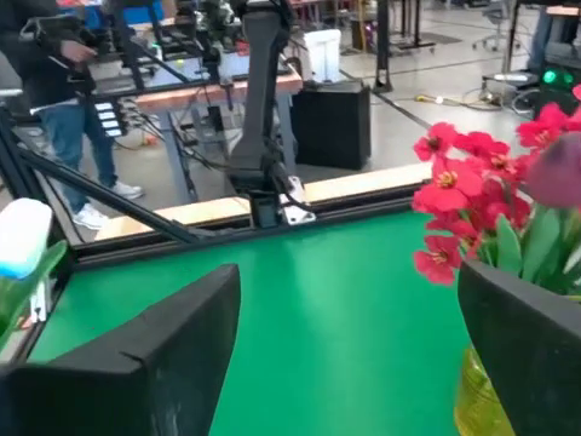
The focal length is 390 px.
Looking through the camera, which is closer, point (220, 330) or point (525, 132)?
point (220, 330)

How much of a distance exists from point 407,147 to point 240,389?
109.25 inches

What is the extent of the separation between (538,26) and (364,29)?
2121 mm

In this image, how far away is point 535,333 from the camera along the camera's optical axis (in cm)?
7.3

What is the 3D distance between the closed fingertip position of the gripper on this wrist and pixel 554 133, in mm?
210

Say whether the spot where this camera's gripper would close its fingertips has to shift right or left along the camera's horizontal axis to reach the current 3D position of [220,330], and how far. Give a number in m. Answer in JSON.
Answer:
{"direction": "left", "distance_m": 0.031}

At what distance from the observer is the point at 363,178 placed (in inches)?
33.38

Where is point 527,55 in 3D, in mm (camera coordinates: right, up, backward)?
(2528, 1738, -4050)

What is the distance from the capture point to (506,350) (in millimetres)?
82

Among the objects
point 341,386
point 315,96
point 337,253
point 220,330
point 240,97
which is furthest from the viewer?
point 315,96

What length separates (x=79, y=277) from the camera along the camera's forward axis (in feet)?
2.234

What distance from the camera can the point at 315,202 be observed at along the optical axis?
0.771m

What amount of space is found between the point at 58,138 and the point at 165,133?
0.596m

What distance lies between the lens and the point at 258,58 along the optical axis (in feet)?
2.037

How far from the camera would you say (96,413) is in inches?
1.87

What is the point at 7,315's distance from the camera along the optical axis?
0.249m

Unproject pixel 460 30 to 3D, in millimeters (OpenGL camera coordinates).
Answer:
(2409, 2647, -5414)

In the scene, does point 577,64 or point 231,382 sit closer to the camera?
point 231,382

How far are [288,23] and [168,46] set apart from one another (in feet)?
7.744

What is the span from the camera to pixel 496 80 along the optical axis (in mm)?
3649

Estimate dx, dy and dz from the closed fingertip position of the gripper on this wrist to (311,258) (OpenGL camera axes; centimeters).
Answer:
(2.1, -4.8, -53.7)

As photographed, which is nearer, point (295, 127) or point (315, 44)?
point (295, 127)

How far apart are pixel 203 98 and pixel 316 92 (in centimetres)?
90.4

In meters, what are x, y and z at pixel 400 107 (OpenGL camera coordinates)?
(1.033, 1.042, -3.645)

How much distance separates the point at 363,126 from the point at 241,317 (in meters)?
2.213

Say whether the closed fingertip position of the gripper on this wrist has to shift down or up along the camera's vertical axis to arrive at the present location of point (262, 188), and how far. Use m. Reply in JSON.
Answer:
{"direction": "up", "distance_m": 0.068}

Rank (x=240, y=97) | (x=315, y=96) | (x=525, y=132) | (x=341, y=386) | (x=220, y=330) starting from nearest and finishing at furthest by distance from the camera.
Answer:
1. (x=220, y=330)
2. (x=525, y=132)
3. (x=341, y=386)
4. (x=240, y=97)
5. (x=315, y=96)
